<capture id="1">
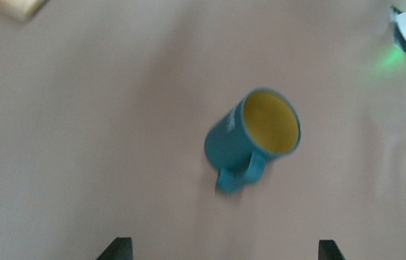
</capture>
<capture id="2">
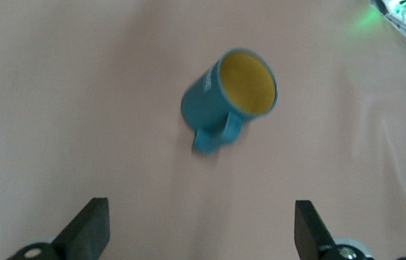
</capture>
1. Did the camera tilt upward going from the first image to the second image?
no
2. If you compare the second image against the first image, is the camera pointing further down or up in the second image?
down
